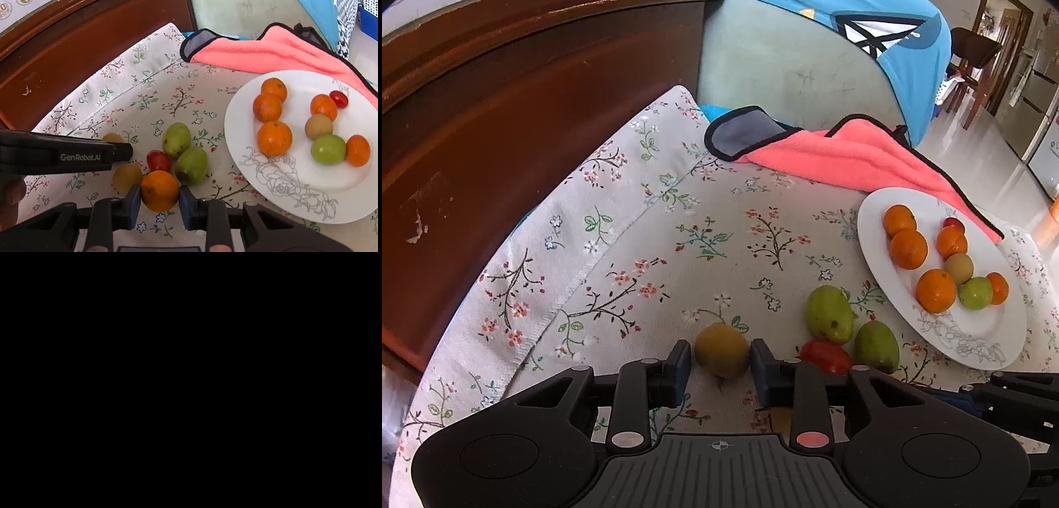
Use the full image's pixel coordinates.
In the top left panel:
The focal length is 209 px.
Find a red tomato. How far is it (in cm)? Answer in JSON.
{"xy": [158, 160], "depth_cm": 19.3}
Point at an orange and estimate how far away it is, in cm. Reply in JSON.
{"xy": [159, 191], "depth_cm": 12.9}
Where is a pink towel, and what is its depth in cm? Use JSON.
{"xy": [273, 53], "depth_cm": 24.9}
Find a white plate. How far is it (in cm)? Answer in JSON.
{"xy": [301, 193], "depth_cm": 13.5}
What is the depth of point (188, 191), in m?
0.12
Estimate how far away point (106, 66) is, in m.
0.33
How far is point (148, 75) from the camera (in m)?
0.34
